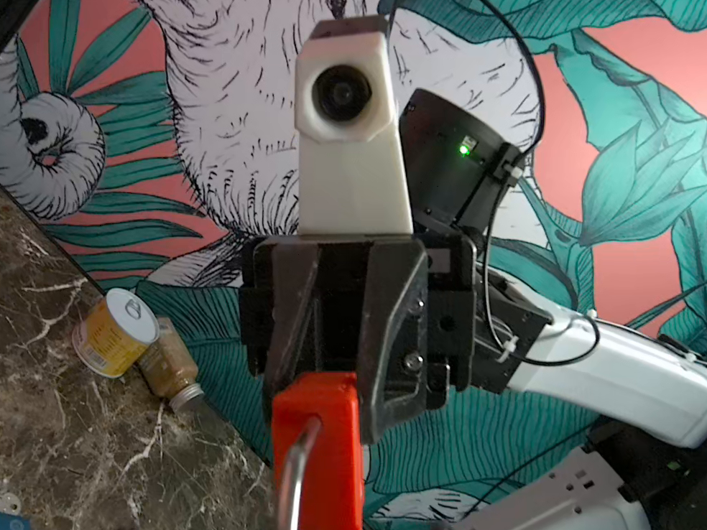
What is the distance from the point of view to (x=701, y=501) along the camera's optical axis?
1.246 feet

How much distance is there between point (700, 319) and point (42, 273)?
88.7 cm

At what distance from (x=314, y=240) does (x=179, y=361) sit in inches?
16.86

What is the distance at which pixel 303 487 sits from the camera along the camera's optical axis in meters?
0.115

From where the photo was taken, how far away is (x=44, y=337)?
18.58 inches

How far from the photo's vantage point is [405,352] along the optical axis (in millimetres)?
195

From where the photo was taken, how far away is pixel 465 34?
0.657 m

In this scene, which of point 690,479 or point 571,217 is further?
point 571,217

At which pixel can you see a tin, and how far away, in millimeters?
(114, 332), 491 millimeters

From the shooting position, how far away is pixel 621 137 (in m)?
0.696

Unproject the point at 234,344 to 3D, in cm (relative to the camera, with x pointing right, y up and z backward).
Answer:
(-18.7, -11.4, -72.3)

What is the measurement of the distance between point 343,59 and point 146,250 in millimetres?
605

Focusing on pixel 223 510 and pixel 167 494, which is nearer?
pixel 167 494

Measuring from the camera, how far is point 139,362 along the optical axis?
56.5 cm

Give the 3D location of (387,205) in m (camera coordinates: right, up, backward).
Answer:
(0.012, 0.023, -0.208)

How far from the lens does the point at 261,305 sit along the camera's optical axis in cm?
21.4

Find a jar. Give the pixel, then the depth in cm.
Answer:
(174, 367), 55.6 cm

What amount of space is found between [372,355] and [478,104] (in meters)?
0.592

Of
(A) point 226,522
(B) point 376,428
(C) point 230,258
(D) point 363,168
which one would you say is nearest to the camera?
(B) point 376,428
